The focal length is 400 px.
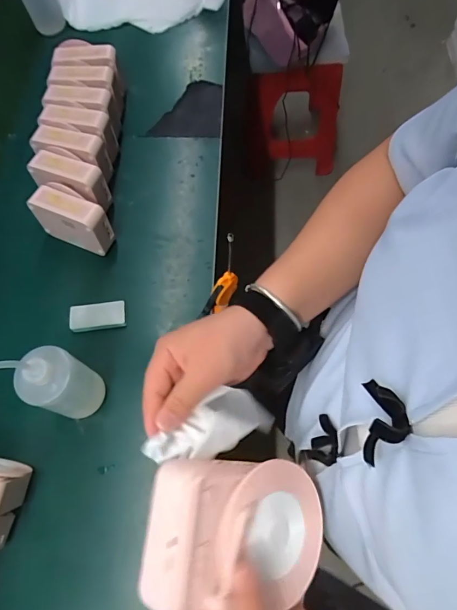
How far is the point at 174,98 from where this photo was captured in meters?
0.871

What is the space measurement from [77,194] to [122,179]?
139 mm

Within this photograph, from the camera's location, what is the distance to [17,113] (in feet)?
3.669

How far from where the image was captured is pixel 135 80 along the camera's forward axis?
2.820ft

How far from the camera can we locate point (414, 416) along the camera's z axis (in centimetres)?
22.8

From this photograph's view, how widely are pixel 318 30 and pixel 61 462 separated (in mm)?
1194

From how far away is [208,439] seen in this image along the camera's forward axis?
0.332 meters

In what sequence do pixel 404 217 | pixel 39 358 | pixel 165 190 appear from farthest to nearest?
pixel 165 190 → pixel 39 358 → pixel 404 217

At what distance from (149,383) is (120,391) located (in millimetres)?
324

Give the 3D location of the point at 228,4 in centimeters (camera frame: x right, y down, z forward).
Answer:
(0.0, -74.6, 100.3)

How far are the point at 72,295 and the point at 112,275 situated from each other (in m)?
0.076

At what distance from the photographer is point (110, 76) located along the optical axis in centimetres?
77.3

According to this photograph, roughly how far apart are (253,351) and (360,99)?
1.545 meters

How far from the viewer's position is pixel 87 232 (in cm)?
66.3

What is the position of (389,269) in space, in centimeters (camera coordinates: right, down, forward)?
(10.5, -2.3, 26.4)

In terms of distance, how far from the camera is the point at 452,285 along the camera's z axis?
0.744 ft

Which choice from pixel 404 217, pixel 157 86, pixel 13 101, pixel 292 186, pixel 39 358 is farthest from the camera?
pixel 292 186

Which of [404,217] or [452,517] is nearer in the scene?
[452,517]

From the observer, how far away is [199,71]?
2.956ft

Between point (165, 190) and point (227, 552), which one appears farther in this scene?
point (165, 190)

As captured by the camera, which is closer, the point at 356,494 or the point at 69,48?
the point at 356,494

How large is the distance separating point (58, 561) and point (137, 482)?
0.138 m

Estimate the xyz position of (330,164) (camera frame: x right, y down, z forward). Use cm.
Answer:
(41.2, -56.6, 163.1)
